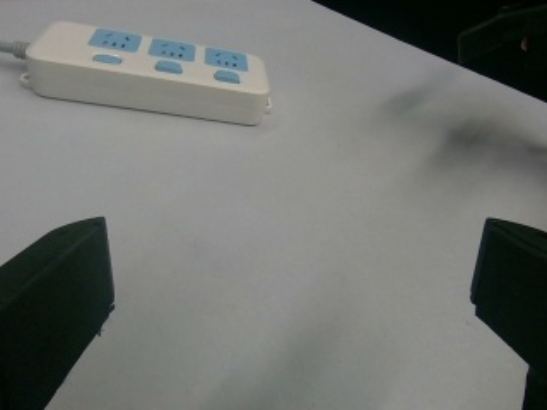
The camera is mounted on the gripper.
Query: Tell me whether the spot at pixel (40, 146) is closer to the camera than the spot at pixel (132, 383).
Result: no
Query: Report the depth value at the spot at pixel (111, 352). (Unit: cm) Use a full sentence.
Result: From the viewpoint of this photo, the spot at pixel (111, 352) is 14.5 centimeters away.
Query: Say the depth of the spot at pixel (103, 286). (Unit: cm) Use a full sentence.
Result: The distance between the camera and the spot at pixel (103, 286) comes out to 8.1 centimeters.
